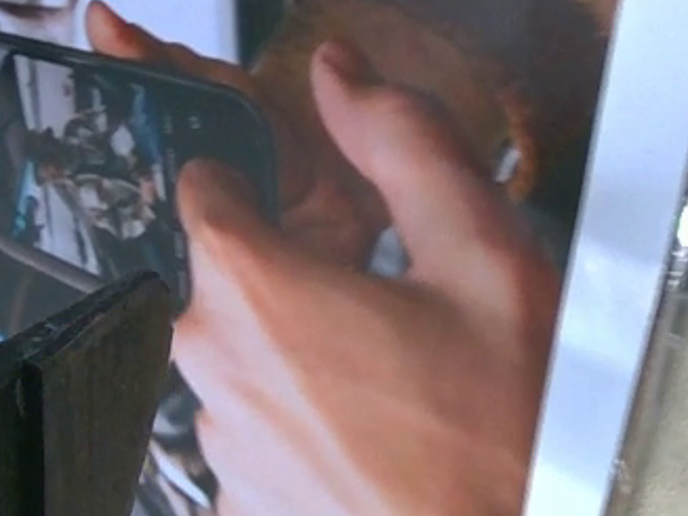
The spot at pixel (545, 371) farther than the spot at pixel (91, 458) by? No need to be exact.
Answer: 0.05 metres
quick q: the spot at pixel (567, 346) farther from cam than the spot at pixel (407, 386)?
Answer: No
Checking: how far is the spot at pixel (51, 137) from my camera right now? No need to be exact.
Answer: 0.25 metres
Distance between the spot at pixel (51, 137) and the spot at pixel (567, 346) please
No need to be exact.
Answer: 0.15 metres
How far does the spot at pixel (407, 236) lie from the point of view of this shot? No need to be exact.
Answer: 0.18 metres
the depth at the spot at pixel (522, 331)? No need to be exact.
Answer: 0.17 metres
